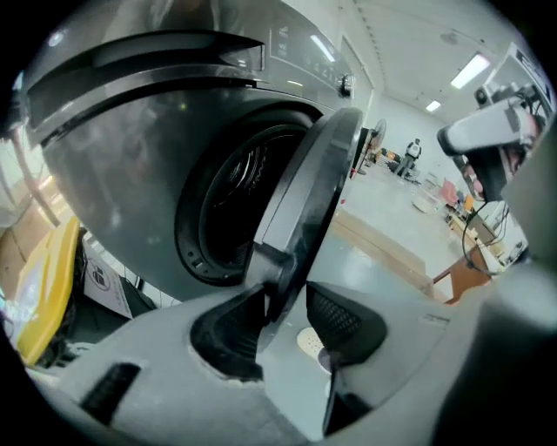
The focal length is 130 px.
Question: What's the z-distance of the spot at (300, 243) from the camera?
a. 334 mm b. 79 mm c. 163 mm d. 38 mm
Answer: b

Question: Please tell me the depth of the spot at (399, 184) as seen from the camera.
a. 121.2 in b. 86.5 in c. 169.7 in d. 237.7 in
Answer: a

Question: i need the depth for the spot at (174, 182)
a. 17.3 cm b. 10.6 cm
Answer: b

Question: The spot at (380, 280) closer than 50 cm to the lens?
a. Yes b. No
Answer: b

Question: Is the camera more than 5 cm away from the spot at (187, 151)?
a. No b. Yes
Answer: b

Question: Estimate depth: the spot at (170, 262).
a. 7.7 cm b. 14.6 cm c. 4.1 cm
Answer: b

